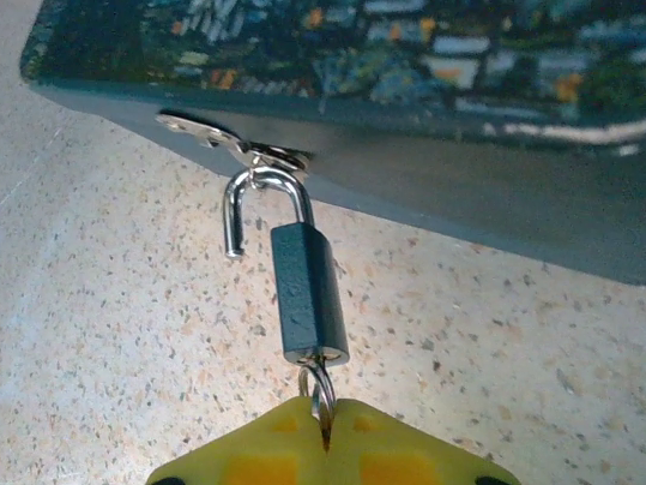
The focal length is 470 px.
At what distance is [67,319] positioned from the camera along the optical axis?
23.1 cm

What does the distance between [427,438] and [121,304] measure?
0.558 feet

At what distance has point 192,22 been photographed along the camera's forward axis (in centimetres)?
8.5

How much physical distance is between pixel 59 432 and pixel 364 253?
170 millimetres

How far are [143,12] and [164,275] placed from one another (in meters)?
0.120

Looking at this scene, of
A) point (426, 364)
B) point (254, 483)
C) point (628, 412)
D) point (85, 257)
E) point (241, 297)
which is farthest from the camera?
point (85, 257)

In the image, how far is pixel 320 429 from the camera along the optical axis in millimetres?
79

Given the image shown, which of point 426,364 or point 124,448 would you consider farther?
point 124,448

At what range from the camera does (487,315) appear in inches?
4.54

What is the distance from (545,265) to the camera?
11.1 cm

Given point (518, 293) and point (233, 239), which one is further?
point (518, 293)

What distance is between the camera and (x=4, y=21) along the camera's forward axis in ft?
1.465

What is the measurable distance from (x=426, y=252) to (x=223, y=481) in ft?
0.274

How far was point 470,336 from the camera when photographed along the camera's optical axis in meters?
0.116

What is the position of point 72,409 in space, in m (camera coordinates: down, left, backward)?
(0.075, 0.113, -0.208)

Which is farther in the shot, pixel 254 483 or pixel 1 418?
pixel 1 418

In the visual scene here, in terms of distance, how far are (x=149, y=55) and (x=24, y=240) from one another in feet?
0.813

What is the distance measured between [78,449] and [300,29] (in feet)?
0.662

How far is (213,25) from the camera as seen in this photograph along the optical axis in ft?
0.268

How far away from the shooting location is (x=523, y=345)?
0.109 metres

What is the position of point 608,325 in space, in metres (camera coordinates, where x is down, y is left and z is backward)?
(0.018, -0.062, -0.100)

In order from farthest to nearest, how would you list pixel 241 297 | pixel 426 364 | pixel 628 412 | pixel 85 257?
pixel 85 257, pixel 241 297, pixel 426 364, pixel 628 412

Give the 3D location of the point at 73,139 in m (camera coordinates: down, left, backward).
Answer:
(-0.062, 0.150, -0.282)
